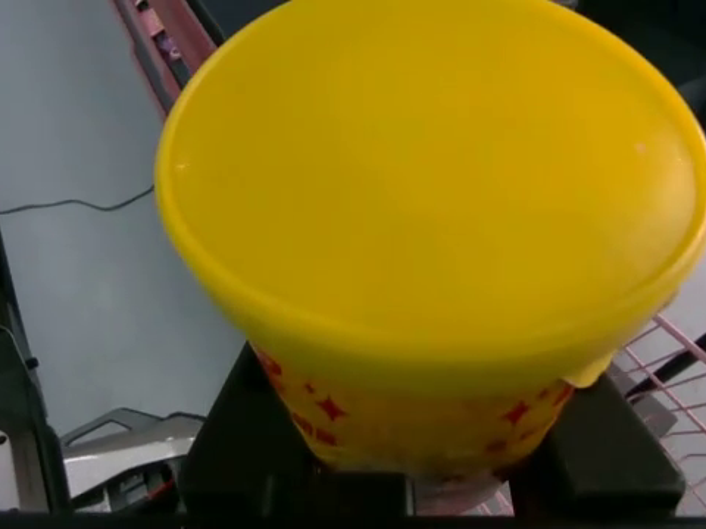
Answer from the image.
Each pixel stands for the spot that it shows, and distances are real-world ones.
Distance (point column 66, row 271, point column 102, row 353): 0.28 m.
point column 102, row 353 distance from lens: 1.21 m.
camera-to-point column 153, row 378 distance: 1.17 m.
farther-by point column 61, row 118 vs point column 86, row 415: 0.43 m.
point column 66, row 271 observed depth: 1.33 m.
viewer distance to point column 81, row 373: 1.18 m.
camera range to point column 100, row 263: 1.33 m.
